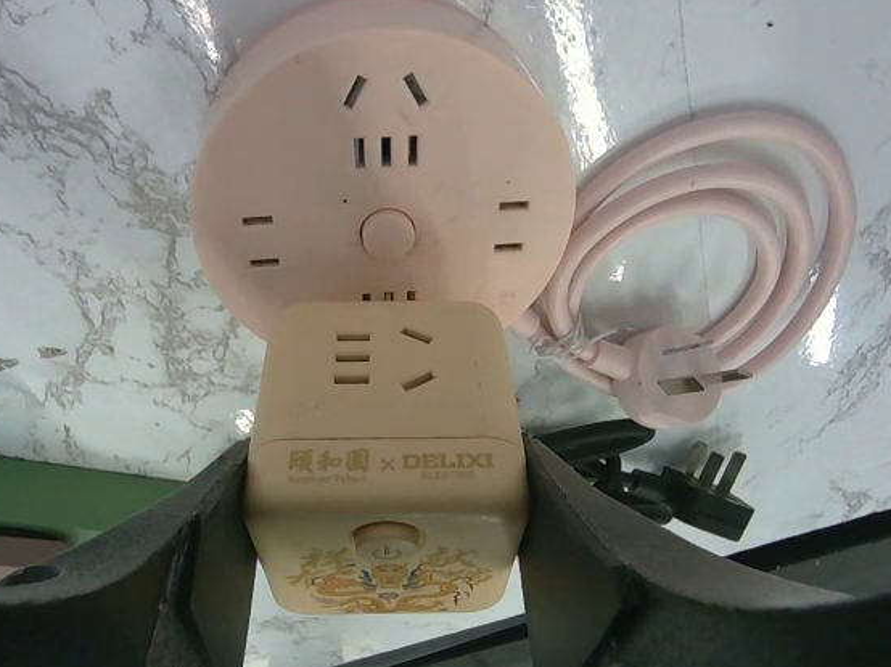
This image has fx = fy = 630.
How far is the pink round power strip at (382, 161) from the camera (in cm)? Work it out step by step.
Actual size ≈ 9.1 cm
Endpoints: (196, 170), (570, 153)
Size in pixels = √((570 − 196)² + (170 − 153)²) = 374 px
Distance from the camera = focal length × actual size ÷ size in pixels = 630 × 9.1 ÷ 374 = 15.3 cm
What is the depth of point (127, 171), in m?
0.176
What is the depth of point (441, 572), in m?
0.131
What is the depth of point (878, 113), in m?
0.188
